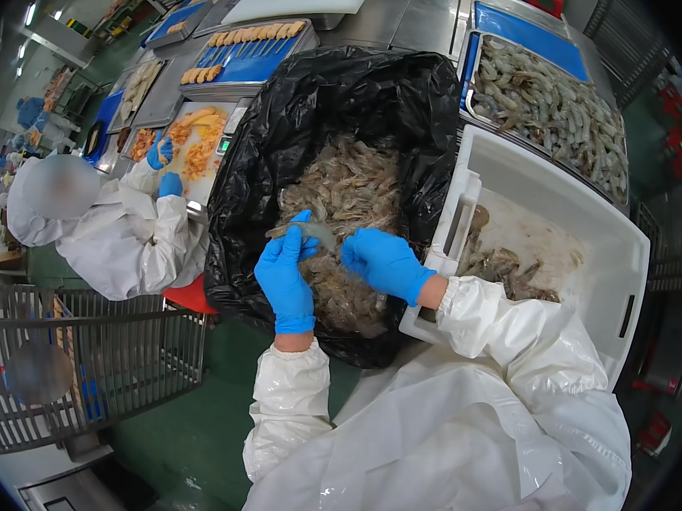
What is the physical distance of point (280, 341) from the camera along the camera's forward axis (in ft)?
1.045

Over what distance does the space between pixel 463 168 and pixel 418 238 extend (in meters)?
0.154

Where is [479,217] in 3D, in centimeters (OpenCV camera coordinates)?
(33.5, -9.1, 56.6)

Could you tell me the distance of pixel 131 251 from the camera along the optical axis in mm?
502

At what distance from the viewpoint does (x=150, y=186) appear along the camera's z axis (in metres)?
0.716

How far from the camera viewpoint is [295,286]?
31.6 centimetres

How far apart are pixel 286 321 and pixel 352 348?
6.43 inches

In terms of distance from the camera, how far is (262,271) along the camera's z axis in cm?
32.7

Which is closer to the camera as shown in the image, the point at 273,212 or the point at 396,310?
the point at 396,310

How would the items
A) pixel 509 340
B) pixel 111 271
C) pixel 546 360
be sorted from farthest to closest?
1. pixel 111 271
2. pixel 509 340
3. pixel 546 360

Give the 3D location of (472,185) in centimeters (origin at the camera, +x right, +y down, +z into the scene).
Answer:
(23.7, -12.3, 41.4)

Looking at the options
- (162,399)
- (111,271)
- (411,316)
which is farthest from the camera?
(162,399)

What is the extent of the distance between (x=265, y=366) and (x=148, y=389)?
1174mm

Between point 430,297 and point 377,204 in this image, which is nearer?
point 430,297

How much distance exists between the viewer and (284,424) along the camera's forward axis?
0.968ft

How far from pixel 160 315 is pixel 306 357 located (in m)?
1.080

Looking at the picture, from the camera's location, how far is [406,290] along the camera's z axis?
334 millimetres

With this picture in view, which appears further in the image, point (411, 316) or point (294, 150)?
point (294, 150)

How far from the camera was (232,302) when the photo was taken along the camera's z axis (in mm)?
498

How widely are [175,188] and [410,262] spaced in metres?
0.699

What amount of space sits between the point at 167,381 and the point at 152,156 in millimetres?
1135

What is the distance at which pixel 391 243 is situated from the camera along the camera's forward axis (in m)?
0.371

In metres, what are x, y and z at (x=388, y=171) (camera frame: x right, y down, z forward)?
(0.101, -0.175, 0.526)
